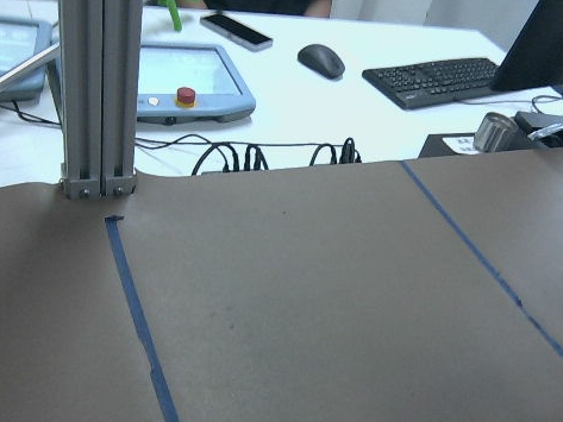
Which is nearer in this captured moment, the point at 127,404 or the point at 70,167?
the point at 127,404

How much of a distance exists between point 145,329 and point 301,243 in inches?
8.78

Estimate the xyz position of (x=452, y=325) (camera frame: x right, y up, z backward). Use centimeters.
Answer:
(18.7, -12.5, -58.9)

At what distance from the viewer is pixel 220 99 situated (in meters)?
1.081

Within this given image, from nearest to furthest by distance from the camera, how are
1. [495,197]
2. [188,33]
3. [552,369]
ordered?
[552,369] < [495,197] < [188,33]

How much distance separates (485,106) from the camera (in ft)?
4.535

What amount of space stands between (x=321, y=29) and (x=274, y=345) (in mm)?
1213

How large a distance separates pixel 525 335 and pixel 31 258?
0.524 m

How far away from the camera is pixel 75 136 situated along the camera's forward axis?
1.696 ft

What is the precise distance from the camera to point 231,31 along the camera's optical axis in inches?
52.29

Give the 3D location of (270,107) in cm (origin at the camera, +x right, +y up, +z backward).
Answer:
(-2.1, 20.9, -113.9)

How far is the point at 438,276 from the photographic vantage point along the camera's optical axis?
0.656 meters

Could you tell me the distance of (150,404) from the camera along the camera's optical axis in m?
0.439

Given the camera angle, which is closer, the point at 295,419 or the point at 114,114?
the point at 295,419

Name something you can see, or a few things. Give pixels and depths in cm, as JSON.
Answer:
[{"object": "metal post", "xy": [92, 73], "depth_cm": 48.8}]

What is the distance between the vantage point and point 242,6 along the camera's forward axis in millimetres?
1509

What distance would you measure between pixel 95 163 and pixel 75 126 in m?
0.045

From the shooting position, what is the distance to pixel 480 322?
602mm
